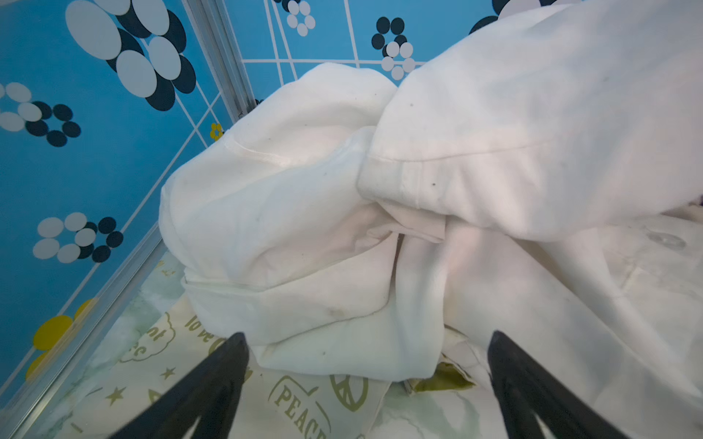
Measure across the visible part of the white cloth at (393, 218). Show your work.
Actual size ≈ 24.8 cm
Endpoints: (159, 218), (614, 218)
Size in pixels = 614 - 159 = 455 px
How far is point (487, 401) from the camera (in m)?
0.179
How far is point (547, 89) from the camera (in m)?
0.099
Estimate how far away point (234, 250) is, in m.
0.146
